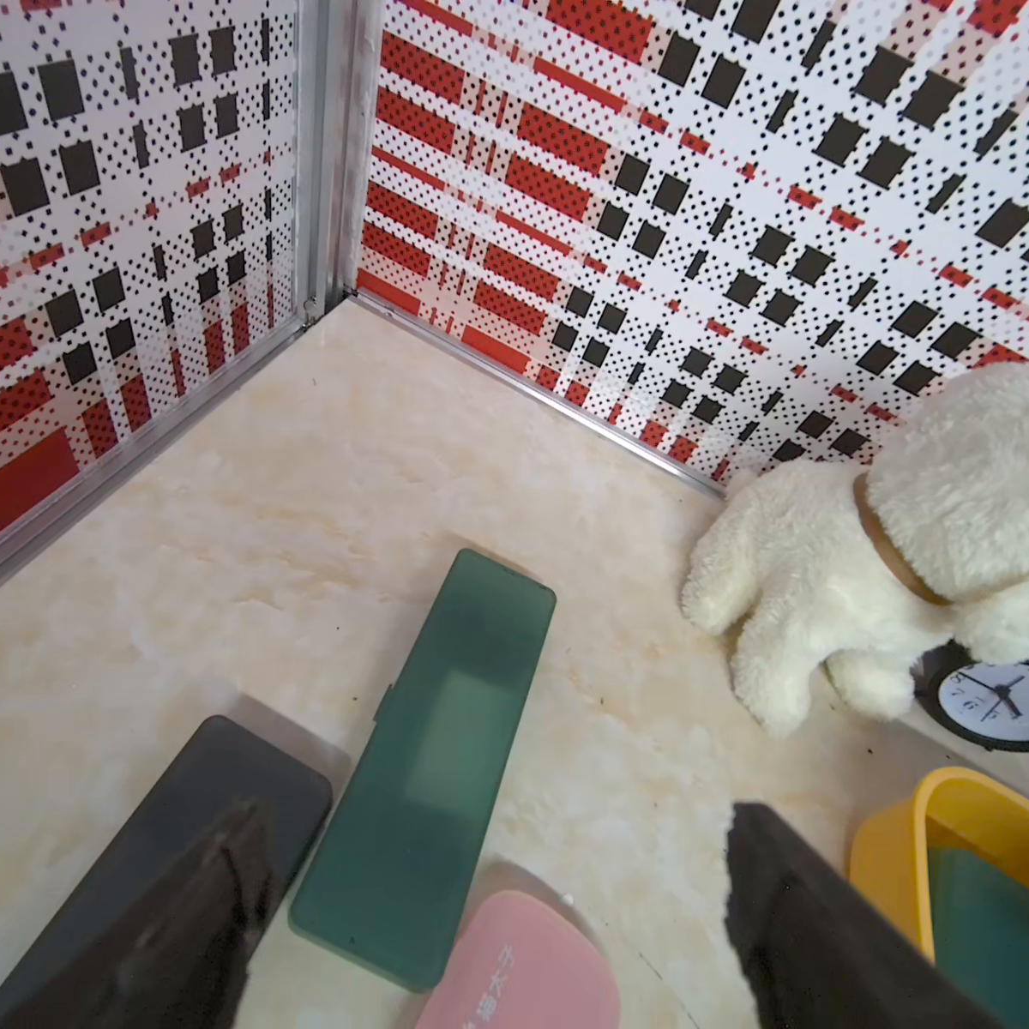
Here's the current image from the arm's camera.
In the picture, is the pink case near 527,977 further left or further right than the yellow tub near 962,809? Left
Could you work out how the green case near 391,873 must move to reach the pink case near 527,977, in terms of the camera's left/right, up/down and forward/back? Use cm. 5.9 cm right, then 4.1 cm down, then 0.2 cm back
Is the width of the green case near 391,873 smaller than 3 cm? No
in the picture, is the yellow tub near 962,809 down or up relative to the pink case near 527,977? Up
